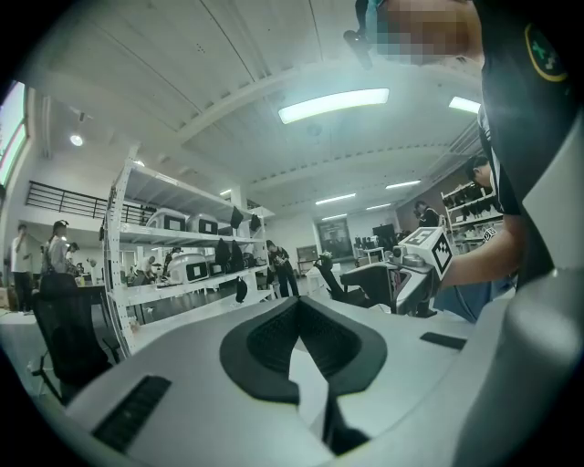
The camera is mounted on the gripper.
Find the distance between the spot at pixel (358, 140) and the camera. Estimated at 236.8 cm.
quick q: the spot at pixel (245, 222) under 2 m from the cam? No.
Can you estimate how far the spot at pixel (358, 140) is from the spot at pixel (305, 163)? My estimate is 125.6 cm.
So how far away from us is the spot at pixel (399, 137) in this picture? Maybe 221.3 cm.
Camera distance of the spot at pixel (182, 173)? Roughly 259.4 cm from the viewpoint.
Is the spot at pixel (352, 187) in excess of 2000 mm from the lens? Yes.
